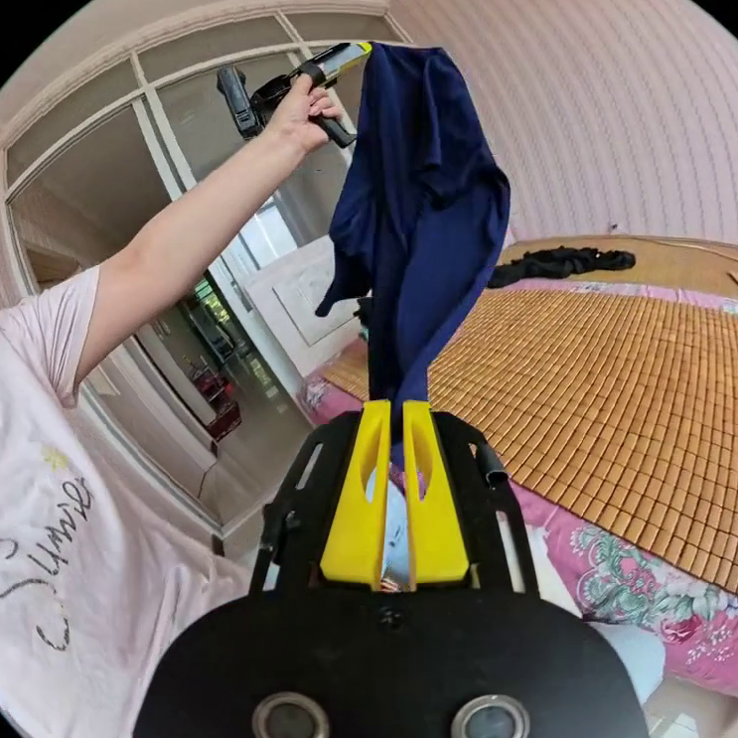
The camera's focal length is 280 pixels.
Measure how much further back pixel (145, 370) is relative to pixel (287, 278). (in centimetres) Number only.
70.9
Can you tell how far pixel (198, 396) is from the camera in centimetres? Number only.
310.0
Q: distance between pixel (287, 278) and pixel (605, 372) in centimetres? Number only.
125.5
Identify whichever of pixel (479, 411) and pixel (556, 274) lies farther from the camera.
pixel (556, 274)
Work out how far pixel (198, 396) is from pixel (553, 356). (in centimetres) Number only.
360.5
